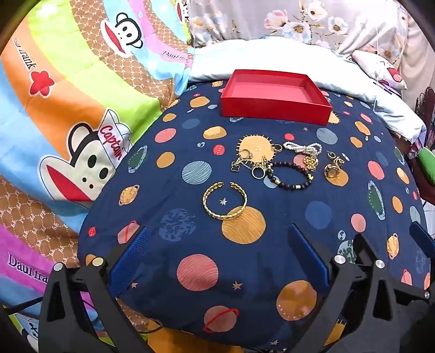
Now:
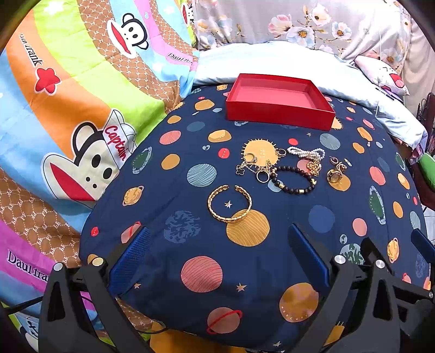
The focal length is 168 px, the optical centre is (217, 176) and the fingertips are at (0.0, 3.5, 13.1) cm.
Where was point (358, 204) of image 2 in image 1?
[356, 199]
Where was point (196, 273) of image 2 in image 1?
[192, 272]
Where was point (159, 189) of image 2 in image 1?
[154, 187]
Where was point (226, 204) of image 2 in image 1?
[221, 201]
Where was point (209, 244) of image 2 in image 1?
[205, 242]
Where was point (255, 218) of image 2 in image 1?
[251, 214]
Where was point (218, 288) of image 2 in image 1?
[214, 286]
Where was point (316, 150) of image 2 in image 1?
[313, 145]
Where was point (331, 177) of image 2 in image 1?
[329, 172]
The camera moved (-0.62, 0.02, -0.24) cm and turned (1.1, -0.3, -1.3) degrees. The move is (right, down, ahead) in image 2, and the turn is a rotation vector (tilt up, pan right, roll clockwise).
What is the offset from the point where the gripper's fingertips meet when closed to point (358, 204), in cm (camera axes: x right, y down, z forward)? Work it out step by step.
Match in image 1: (356, 199)
Lens distortion: too large to triangulate
Estimated depth ≈ 19.4 cm
Right of the camera ≈ 22.4 cm
Down from the camera ≈ 4.4 cm
From the fingertips = (right, down, depth) - fingertips = (22.4, 4.4, 19.4) - (0.0, 3.5, 13.1) = (22.4, 0.9, 6.3) cm
If I closed now, would that point be between the fingertips? no
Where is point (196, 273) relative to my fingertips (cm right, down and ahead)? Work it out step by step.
Match in image 1: (192, 272)
Lens distortion: too large to triangulate
Estimated depth ≈ 17.0 cm
Right of the camera ≈ -2.4 cm
Down from the camera ≈ 11.3 cm
From the fingertips = (right, down, depth) - fingertips = (-2.4, 11.3, 17.0) - (0.0, 3.5, 13.1) = (-2.4, 7.8, 3.9) cm
If I closed now, would that point be between the fingertips? no
